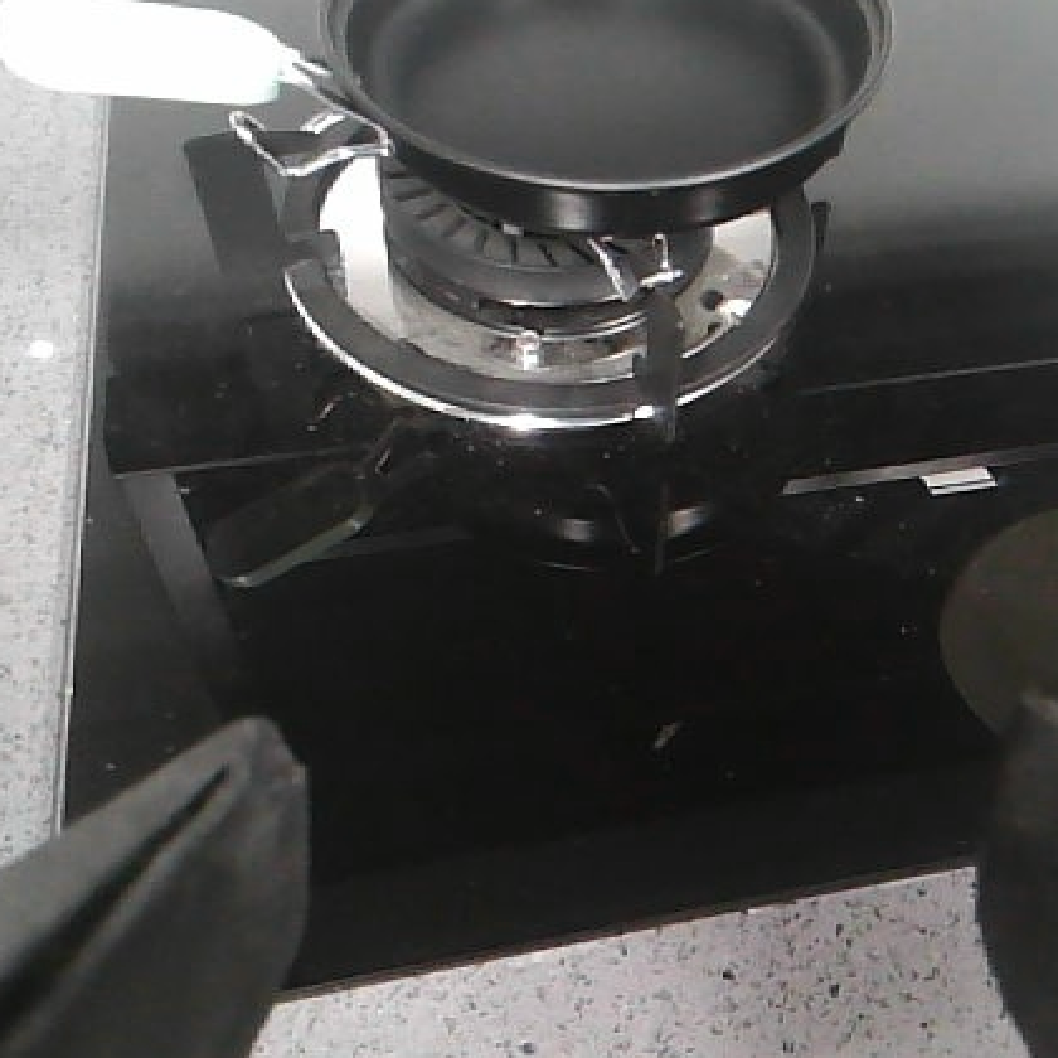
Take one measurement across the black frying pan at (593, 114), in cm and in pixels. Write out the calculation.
True size: about 12.9 cm
Edge pixels: (369, 114), (855, 114)
Size in the image = 855 - 369 = 486 px
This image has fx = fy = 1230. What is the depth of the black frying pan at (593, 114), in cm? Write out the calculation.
Distance = focal length * true size / size in the image = 1230 * 12.9 / 486 = 32.6 cm
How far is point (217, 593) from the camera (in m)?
0.335
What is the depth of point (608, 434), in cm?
37.6
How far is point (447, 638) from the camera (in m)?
0.330
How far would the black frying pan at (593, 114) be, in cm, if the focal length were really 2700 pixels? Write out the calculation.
Distance = focal length * true size / size in the image = 2700 * 12.9 / 486 = 71.7 cm
